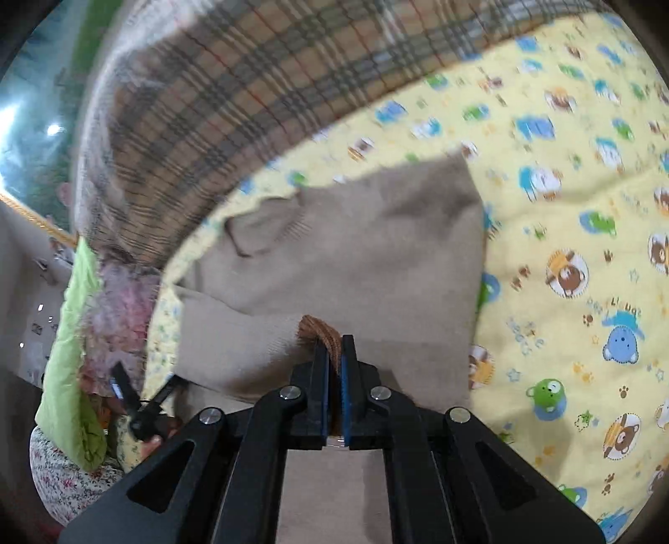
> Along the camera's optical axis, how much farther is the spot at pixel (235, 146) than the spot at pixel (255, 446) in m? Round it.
0.27 metres, approximately.
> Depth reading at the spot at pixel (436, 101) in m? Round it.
0.20 metres or so.
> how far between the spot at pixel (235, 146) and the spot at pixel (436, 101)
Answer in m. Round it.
Just about 0.28 metres.
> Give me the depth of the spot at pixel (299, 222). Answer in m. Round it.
The spot at pixel (299, 222) sits about 0.27 metres away.
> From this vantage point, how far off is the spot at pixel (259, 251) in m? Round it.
Maybe 0.30 metres.
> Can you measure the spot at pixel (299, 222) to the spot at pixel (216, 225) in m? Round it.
Around 0.21 metres.
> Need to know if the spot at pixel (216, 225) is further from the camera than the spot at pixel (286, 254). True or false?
true
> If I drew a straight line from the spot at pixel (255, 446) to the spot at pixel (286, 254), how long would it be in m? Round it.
0.22 metres
